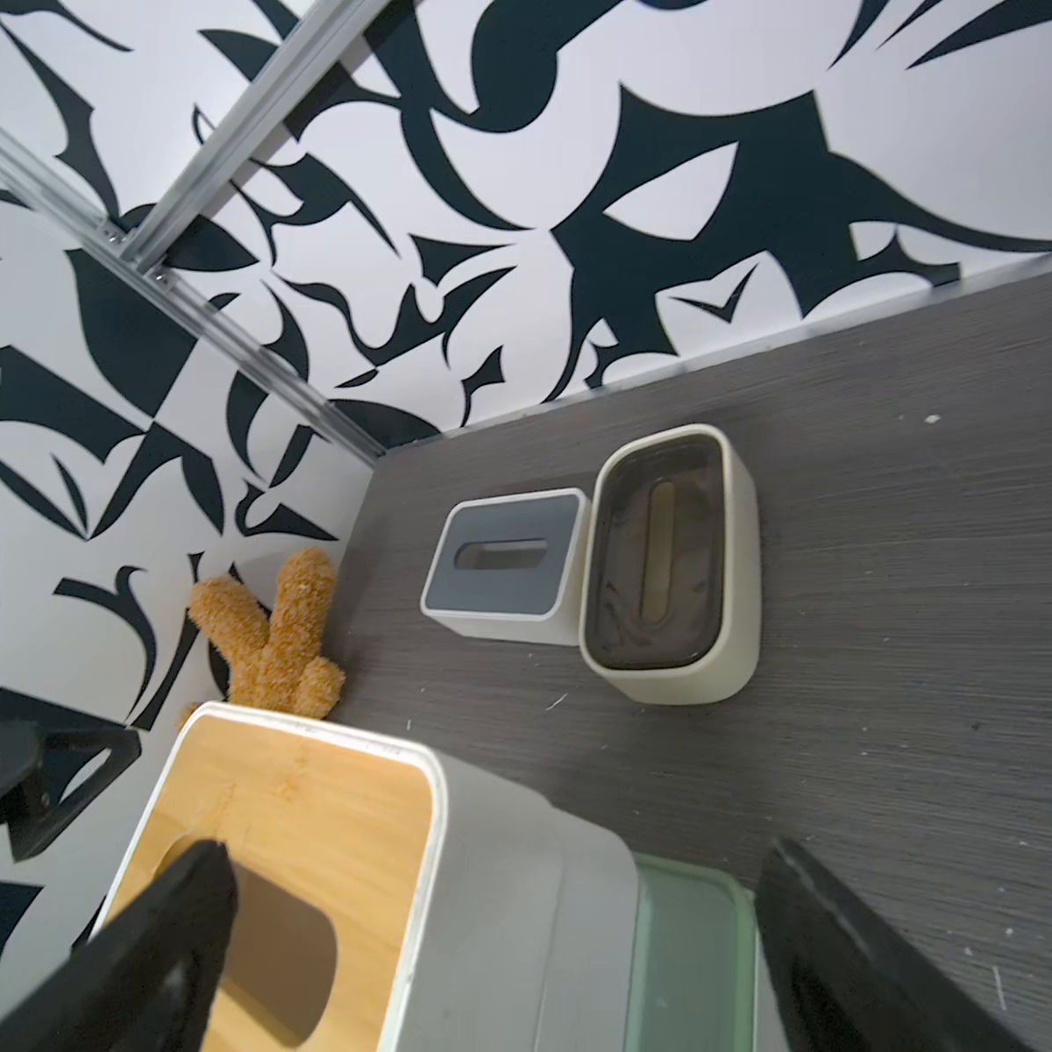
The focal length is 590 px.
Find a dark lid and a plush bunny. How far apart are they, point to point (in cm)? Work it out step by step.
Dark lid: pixel (659, 538), depth ≈ 45.9 cm
Plush bunny: pixel (280, 673), depth ≈ 69.9 cm
Gap across the image ≈ 41.5 cm
Depth gap = 69.9 - 45.9 = 24.0 cm
Distance = √(gap across the image² + depth gap²) = √(41.5² + 24.0²) = 47.9 cm
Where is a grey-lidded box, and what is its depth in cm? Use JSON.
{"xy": [501, 589], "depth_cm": 54.7}
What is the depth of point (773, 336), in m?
0.57
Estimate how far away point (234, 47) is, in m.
0.48
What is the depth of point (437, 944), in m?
0.15
